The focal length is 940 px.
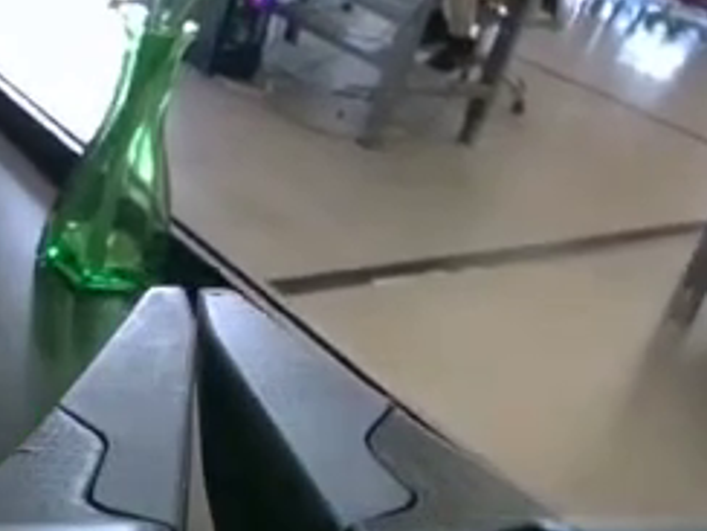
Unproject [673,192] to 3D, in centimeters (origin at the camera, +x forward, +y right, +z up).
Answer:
(397.7, 118.4, 29.3)

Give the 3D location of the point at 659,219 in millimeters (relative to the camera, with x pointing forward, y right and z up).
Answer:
(3637, 1033, 176)

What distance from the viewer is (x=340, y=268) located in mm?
2509

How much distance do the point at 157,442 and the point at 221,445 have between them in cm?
2.3

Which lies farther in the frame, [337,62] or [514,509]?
[337,62]

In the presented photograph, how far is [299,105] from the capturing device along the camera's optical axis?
11.569 ft

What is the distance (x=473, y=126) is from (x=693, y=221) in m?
0.83

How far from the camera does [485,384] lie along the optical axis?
2237 mm

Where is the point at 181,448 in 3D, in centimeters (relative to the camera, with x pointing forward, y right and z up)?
(6.8, -1.2, -1.3)

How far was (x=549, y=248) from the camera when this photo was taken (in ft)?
10.16

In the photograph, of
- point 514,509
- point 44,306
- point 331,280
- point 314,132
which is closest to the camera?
point 514,509

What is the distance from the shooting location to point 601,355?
2559 mm

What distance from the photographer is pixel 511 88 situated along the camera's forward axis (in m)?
4.74

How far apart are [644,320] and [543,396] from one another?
2.208 ft

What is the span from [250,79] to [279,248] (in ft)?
4.52

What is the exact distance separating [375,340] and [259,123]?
131.2 cm

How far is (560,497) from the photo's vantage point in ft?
6.43

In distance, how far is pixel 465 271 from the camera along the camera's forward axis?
2.74 meters

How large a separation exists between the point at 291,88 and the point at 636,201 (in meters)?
1.32

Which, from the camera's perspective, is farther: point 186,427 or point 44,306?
point 44,306

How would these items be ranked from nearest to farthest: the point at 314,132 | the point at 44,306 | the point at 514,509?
the point at 514,509
the point at 44,306
the point at 314,132

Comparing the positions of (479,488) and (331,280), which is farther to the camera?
(331,280)

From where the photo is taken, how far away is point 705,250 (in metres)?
2.89
